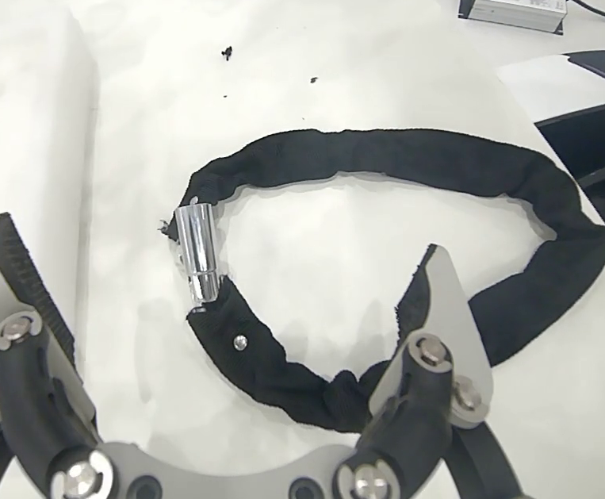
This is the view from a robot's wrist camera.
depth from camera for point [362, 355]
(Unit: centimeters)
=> About 20.5 centimeters
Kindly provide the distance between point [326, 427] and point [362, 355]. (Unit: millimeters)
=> About 46 millimeters
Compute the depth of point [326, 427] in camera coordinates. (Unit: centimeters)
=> About 17.1 centimeters
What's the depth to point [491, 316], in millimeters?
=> About 208 millimeters
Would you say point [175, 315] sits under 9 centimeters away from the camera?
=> No
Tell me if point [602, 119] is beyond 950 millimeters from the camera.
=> No
